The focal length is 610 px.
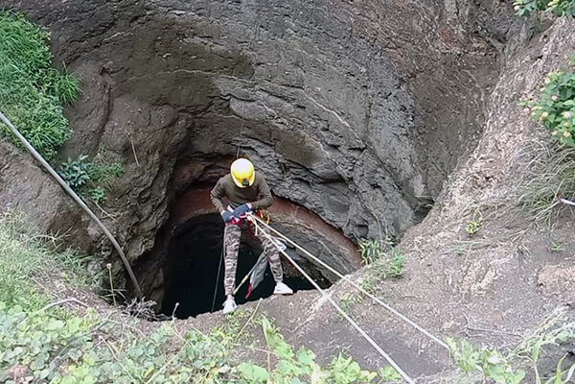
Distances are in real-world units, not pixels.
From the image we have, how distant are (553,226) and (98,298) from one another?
3002 mm

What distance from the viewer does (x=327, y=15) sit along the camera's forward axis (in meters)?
6.04

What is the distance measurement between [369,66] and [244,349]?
357cm

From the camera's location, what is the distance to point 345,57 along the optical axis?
6.12 meters

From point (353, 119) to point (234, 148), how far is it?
1.88 metres

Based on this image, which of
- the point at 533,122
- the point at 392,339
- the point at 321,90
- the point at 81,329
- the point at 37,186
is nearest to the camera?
the point at 81,329

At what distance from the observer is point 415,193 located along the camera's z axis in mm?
5785

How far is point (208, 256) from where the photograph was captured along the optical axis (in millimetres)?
8273

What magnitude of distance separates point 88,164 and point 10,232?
1.79 meters

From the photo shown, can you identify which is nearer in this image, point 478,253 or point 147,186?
point 478,253

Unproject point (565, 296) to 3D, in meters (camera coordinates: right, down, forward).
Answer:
(1.37, 0.51, 3.00)

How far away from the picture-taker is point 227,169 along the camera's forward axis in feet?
25.8

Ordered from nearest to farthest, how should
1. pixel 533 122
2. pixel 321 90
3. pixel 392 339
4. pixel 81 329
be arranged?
pixel 81 329 < pixel 392 339 < pixel 533 122 < pixel 321 90

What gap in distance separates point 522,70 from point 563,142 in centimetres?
162

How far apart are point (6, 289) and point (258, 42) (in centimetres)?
405

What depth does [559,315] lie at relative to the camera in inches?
105

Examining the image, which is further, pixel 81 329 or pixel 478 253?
pixel 478 253

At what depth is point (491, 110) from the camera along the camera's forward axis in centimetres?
451

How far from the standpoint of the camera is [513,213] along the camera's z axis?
11.6 feet

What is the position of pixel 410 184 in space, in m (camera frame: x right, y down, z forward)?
(1.19, -0.07, 5.87)

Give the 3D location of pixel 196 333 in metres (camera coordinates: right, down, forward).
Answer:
(-0.36, 0.57, 2.44)

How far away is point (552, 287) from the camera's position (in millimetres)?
3105

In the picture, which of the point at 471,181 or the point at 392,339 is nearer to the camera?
the point at 392,339
